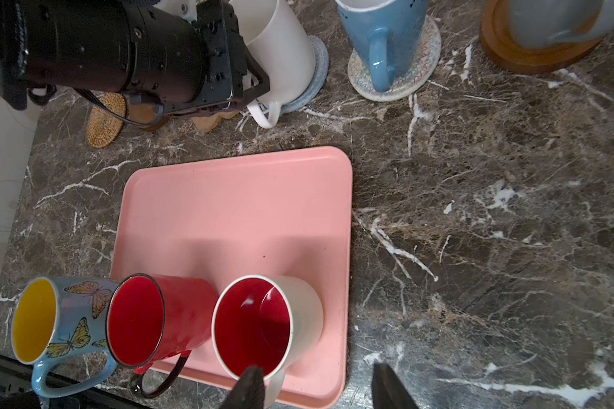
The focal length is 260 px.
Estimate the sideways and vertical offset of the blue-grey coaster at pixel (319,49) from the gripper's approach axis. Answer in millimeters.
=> right: 6 / up: 128
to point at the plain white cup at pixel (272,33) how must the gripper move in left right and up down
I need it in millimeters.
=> left: 43 / up: 132
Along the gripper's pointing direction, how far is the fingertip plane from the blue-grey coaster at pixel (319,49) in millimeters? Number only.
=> 348
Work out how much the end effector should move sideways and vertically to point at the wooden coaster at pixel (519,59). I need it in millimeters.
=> right: 198 / up: 110
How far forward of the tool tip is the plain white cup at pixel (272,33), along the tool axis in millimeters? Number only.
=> 259
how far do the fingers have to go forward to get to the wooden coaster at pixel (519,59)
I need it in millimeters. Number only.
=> 234
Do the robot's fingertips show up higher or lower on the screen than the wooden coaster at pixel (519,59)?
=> lower
